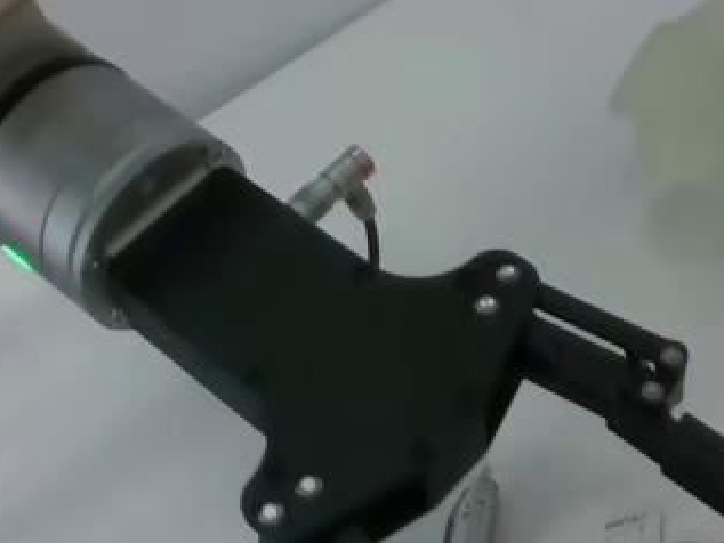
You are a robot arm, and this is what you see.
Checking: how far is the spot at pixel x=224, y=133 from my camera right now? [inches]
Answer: 34.5 inches.
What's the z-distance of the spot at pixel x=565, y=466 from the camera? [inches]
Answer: 17.5 inches.
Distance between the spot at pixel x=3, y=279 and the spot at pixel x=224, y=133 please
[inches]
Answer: 6.5 inches.
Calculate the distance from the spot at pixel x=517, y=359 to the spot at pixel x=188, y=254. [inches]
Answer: 3.2 inches.
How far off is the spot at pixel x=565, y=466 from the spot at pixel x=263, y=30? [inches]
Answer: 22.2 inches.
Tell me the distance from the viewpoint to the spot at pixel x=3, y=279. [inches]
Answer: 32.7 inches.
